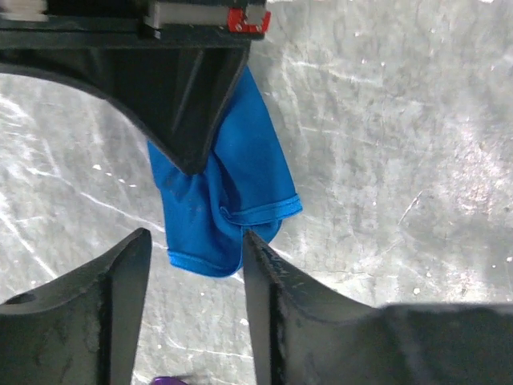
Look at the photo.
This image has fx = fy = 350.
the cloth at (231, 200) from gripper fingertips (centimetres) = 4.8
